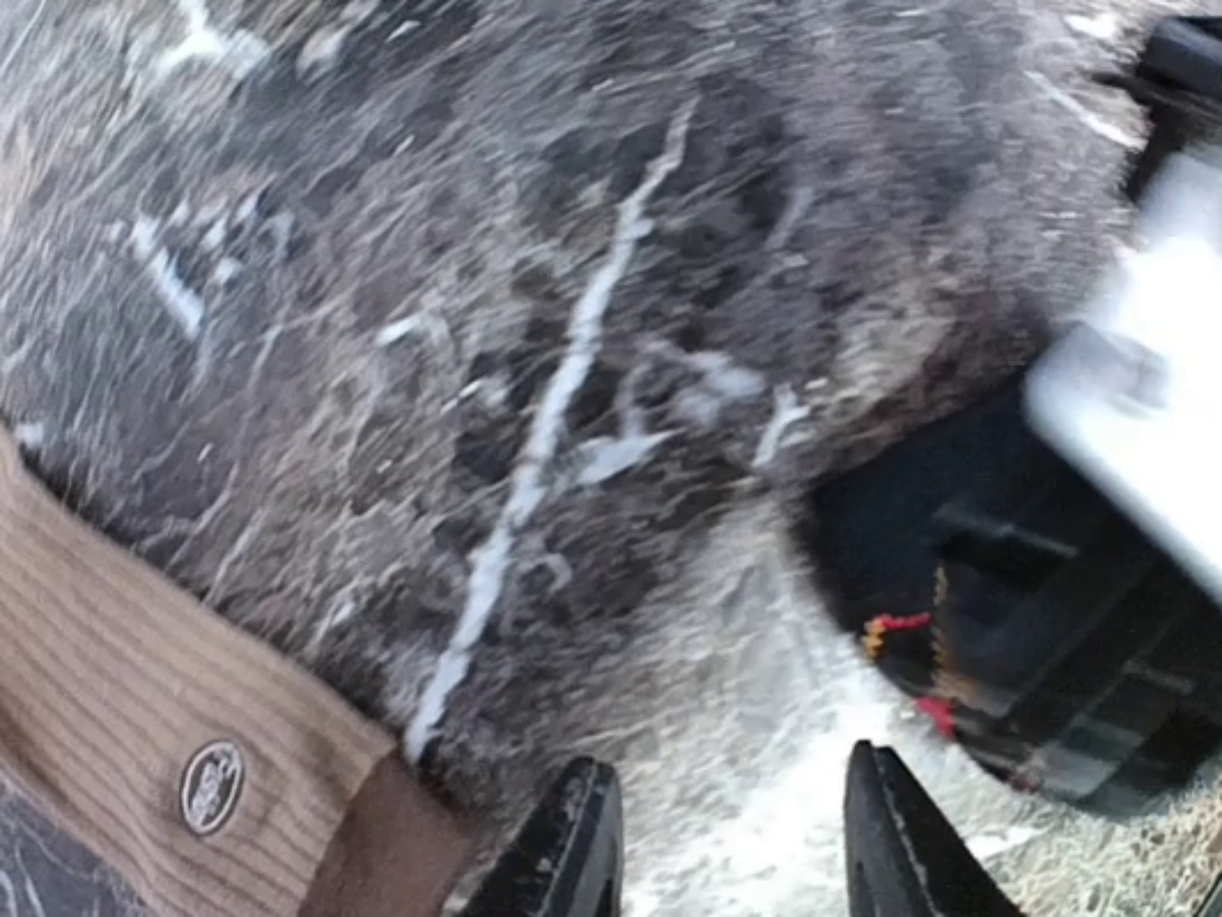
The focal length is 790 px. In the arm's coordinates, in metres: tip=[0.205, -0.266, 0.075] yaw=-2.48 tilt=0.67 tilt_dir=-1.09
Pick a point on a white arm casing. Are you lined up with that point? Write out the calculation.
White arm casing: at (1207, 456)
Where the gripper would land, going straight down: (689, 702)
Offset right in the image ≈ 0.031 m
Offset up in the image ≈ 0.035 m
Image right, in the arm's axes = (cos(yaw), sin(yaw)) = (cos(-2.48), sin(-2.48)) = (-0.789, -0.614)
Image up, in the arm's axes = (-sin(yaw), cos(yaw)) = (0.614, -0.789)
Move = offset right × image right + offset up × image up = 0.031 × (-0.789, -0.614) + 0.035 × (0.614, -0.789) = (-0.003, -0.047) m
Target = tip + move = (0.205, -0.266) + (-0.003, -0.047) = (0.202, -0.313) m
Length of the move = √((-0.003)² + (-0.047)²) = 0.047 m
Lined up (within 0.02 m)? 0.047 ≥ 0.02, so no
